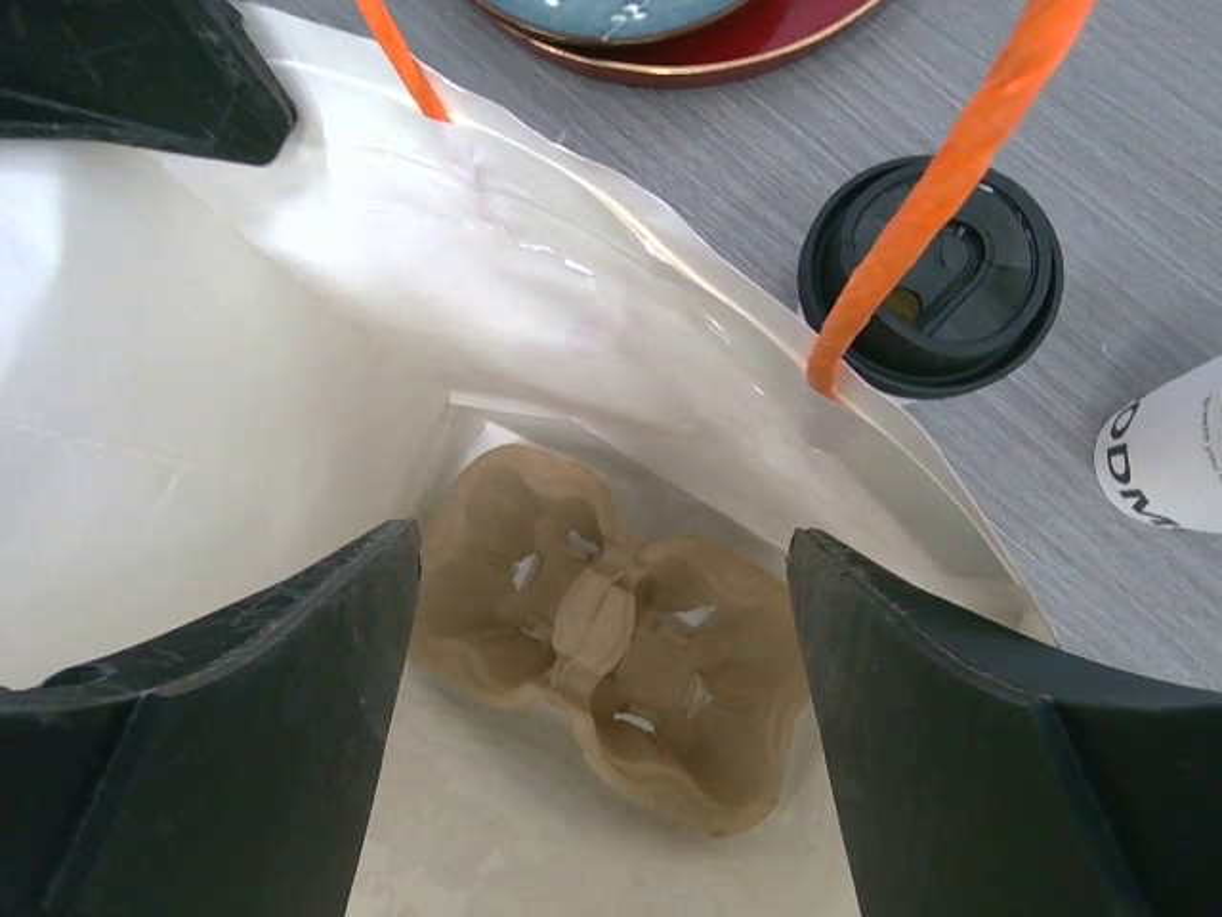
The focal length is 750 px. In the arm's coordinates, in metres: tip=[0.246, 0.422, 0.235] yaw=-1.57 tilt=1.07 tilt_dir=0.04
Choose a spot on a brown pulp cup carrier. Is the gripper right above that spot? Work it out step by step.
Brown pulp cup carrier: pixel (663, 640)
Where the gripper would land: (632, 577)
Offset right in the image: about 0.012 m
Offset up in the image: about -0.026 m
Image right, in the arm's axes = (cos(yaw), sin(yaw)) = (cos(-1.57), sin(-1.57)) = (0.001, -1.000)
Image up, in the arm's axes = (-sin(yaw), cos(yaw)) = (1.000, 0.001)
Move = offset right * image right + offset up * image up = 0.012 * (0.001, -1.000) + (-0.026) * (1.000, 0.001) = (-0.026, -0.012) m
New position = tip + move = (0.246, 0.422) + (-0.026, -0.012) = (0.220, 0.410) m
Distance to move = sqrt((-0.026)^2 + (-0.012)^2) = 0.029 m
Lined up (within 0.02 m)? 0.029 >= 0.02, so no
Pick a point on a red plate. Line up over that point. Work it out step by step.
Red plate: pixel (766, 33)
Where the gripper would land: (632, 577)
Offset right in the image: about 0.066 m
Offset up in the image: about 0.273 m
Image right, in the arm's axes = (cos(yaw), sin(yaw)) = (cos(-1.57), sin(-1.57)) = (0.001, -1.000)
Image up, in the arm's axes = (-sin(yaw), cos(yaw)) = (1.000, 0.001)
Move = offset right * image right + offset up * image up = 0.066 * (0.001, -1.000) + 0.273 * (1.000, 0.001) = (0.273, -0.066) m
New position = tip + move = (0.246, 0.422) + (0.273, -0.066) = (0.519, 0.356) m
Distance to move = sqrt(0.273^2 + (-0.066)^2) = 0.281 m
Already lined up (within 0.02 m)? 0.281 >= 0.02, so no
